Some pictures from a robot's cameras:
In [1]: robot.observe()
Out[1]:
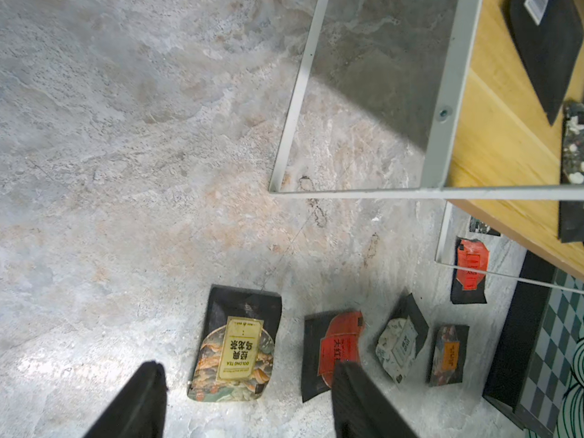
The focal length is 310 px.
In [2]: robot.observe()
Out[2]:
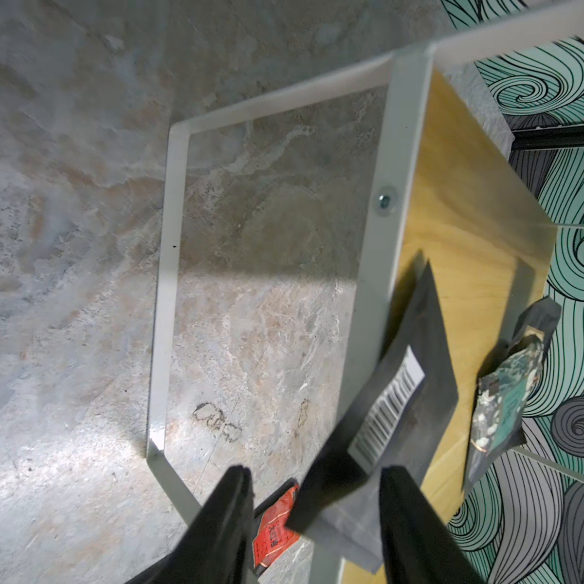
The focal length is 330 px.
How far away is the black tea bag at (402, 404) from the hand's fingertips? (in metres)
0.033m.

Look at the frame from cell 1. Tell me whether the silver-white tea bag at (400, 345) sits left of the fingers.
No.

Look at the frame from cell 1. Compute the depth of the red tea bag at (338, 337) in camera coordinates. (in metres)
0.330m.

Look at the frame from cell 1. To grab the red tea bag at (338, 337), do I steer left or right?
Right.

